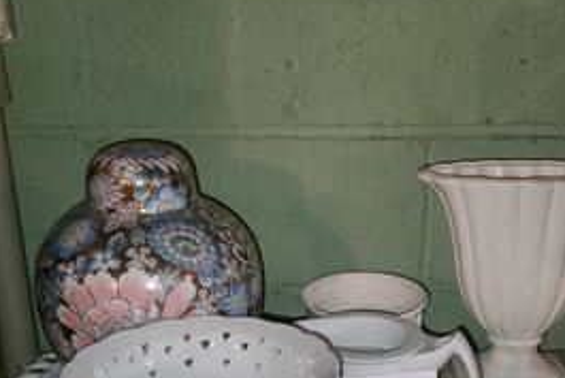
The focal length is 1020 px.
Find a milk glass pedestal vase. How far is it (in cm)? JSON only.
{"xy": [523, 255], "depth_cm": 107.0}
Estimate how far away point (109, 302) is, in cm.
97.9
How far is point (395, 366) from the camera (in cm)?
94.7
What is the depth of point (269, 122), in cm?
121.2
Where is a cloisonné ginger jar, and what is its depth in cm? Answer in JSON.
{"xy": [143, 250], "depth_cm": 97.9}
